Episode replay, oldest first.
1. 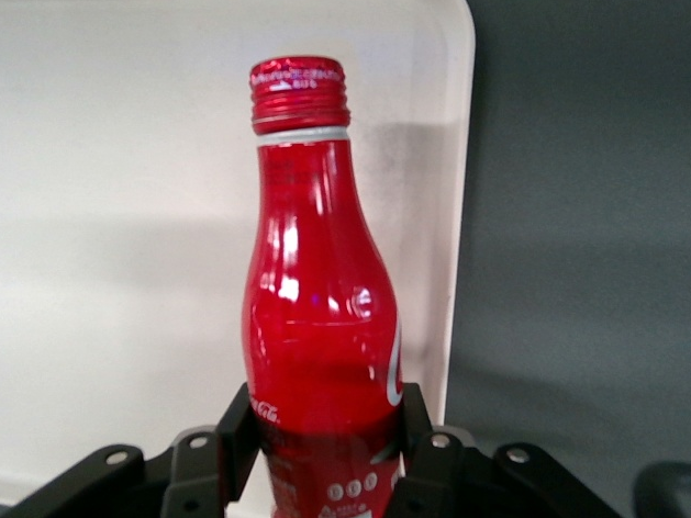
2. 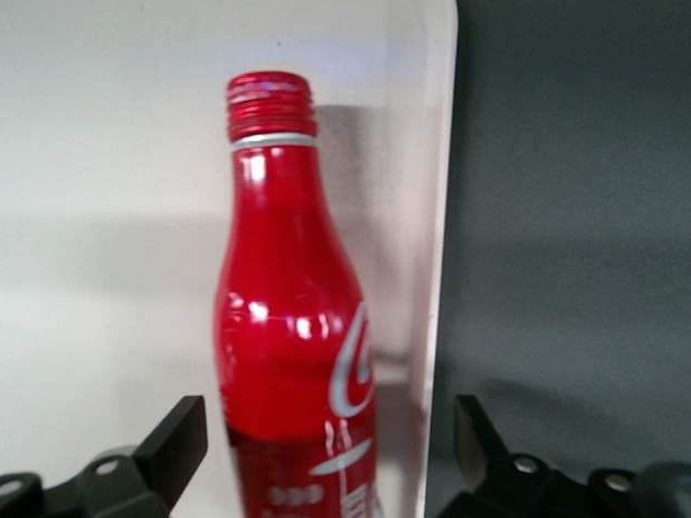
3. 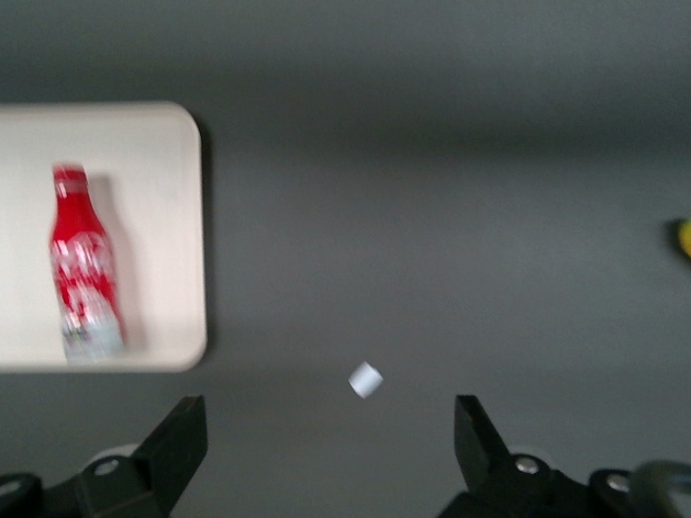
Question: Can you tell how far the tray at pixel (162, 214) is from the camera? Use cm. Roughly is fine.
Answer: 45 cm

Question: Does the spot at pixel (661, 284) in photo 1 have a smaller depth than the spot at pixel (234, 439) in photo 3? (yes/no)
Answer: yes

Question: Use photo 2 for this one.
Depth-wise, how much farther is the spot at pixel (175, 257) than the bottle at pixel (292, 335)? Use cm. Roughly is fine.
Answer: 6 cm

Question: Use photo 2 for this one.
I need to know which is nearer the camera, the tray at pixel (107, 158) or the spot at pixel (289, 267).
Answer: the spot at pixel (289, 267)

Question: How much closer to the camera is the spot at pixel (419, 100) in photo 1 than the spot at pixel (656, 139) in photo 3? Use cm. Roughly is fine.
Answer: 24 cm

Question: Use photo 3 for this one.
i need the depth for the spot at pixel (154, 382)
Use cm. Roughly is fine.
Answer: 45 cm

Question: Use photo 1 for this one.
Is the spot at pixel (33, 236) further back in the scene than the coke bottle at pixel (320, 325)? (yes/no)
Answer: yes

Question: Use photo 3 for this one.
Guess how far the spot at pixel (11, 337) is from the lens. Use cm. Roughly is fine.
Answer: 46 cm

